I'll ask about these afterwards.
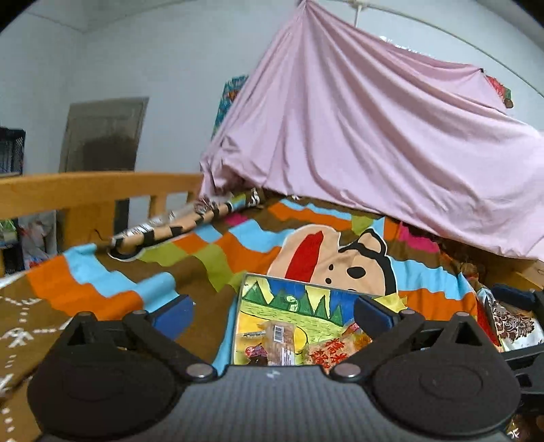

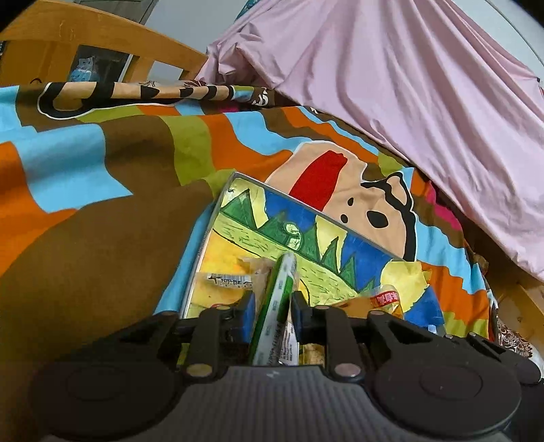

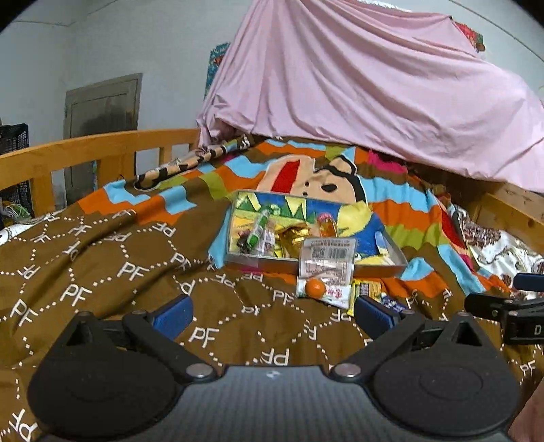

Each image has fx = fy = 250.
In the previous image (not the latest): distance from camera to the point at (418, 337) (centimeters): 7
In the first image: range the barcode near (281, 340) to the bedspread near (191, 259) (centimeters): 18
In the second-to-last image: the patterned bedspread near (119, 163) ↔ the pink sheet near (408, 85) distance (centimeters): 71
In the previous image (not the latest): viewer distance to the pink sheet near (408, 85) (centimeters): 53
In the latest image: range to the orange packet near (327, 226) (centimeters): 50
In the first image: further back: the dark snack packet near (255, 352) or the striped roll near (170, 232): striped roll
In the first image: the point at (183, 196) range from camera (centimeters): 75
